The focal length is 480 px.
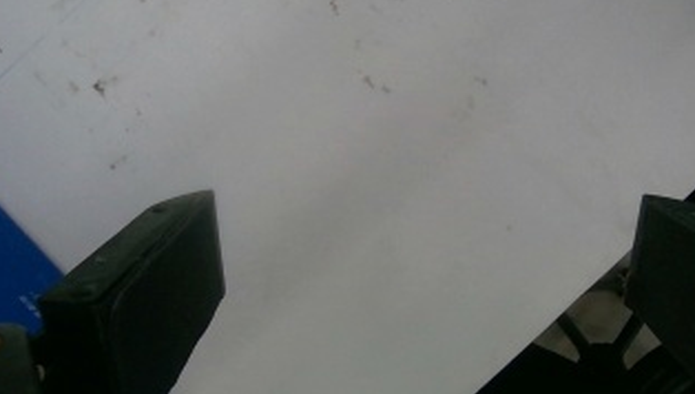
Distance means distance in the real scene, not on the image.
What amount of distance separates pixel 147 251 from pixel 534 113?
225 millimetres

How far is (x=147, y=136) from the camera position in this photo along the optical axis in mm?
261

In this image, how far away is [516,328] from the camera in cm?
25.6

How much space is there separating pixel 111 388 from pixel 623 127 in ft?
0.868

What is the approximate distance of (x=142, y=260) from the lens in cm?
7.6

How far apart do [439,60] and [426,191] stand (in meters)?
0.070

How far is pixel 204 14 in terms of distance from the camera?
25.8 centimetres

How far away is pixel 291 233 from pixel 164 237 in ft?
0.584

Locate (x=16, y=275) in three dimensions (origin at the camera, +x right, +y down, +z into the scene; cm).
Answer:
(-15.7, 3.7, 23.8)

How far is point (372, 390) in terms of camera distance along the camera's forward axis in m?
0.261

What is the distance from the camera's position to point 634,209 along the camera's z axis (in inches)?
9.89

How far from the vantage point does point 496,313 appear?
0.257m

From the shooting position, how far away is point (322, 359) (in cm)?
26.2

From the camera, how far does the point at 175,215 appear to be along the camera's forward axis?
0.293 feet

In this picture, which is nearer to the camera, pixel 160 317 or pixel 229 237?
pixel 160 317

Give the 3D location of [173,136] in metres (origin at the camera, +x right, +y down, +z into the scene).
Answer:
(-0.092, -0.033, 0.261)

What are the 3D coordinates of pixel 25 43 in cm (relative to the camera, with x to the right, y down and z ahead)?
(-17.2, -8.2, 26.3)

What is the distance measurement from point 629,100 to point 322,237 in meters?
0.182

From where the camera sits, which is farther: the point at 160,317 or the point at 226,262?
the point at 226,262

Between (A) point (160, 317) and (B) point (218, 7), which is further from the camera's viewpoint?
(B) point (218, 7)

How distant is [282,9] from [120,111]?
10.2 cm
